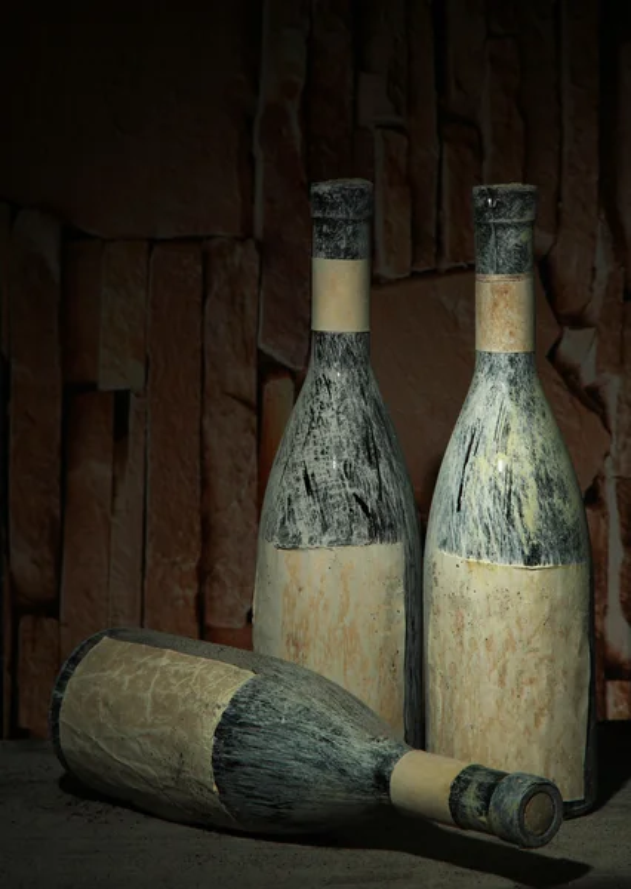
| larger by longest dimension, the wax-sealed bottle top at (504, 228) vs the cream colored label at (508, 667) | the cream colored label |
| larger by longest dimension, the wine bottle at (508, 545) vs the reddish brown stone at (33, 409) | the wine bottle |
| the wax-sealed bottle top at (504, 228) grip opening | 0.1 feet |
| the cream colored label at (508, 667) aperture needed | 0.3 feet |
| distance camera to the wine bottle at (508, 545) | 4.2 feet |
